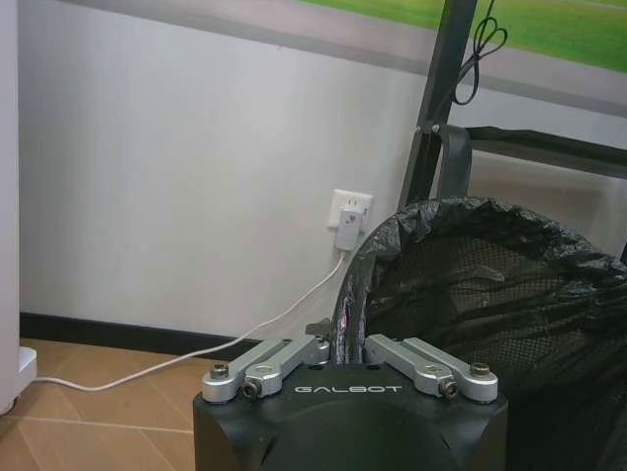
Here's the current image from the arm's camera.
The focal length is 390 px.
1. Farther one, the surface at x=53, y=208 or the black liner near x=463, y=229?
the surface at x=53, y=208
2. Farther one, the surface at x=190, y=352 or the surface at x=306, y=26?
the surface at x=190, y=352
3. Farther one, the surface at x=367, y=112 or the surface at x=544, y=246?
the surface at x=367, y=112
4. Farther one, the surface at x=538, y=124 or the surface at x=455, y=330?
the surface at x=538, y=124
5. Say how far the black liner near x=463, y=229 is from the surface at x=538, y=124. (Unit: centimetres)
73.2cm
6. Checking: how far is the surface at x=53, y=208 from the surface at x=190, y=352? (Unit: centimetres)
41.9cm
